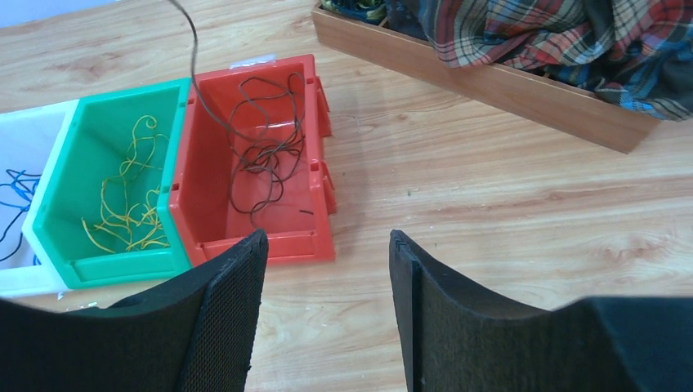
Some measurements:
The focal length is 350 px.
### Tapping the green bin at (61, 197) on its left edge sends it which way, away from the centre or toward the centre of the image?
toward the centre

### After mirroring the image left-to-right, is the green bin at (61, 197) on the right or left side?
right

